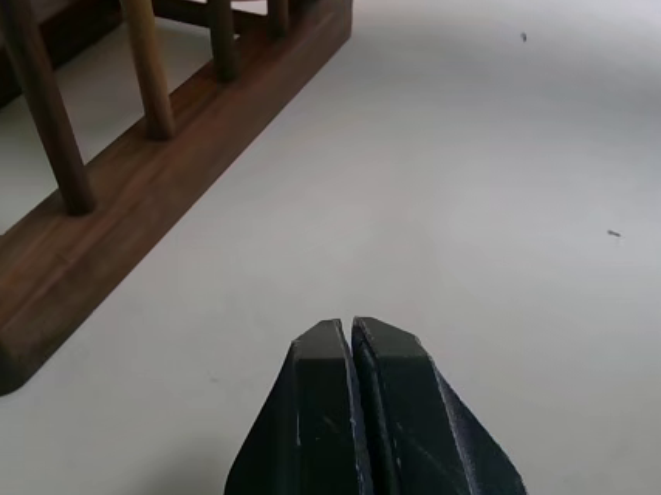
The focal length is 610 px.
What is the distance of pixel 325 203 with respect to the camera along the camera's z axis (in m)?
0.194

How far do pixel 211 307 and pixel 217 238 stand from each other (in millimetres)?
27

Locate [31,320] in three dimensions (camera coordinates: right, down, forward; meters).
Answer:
(-0.071, 0.017, 0.140)

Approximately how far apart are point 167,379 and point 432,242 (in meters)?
0.084

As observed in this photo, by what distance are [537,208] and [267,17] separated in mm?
120

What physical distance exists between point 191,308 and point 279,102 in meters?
0.099

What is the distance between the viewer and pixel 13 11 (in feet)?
0.427

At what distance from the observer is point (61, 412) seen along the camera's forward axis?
0.137 m

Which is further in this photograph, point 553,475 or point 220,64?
point 220,64

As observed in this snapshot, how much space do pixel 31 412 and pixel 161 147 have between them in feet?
0.277

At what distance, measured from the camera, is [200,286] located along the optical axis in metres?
0.167

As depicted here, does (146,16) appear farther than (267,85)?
No

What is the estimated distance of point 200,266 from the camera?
17.3cm

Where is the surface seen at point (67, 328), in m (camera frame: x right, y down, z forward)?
(-0.068, 0.021, 0.152)

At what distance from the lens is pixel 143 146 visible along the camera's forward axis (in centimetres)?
18.1

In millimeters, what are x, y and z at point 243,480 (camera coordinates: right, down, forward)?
(-9, 25, 63)

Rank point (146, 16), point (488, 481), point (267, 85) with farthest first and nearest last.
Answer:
1. point (267, 85)
2. point (146, 16)
3. point (488, 481)

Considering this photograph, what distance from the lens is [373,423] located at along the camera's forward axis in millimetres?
69

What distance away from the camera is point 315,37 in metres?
0.239

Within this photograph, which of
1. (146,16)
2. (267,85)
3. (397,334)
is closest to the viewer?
(397,334)

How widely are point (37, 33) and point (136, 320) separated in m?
0.073

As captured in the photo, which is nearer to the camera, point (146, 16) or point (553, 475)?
point (553, 475)

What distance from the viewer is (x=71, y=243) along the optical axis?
0.154 m
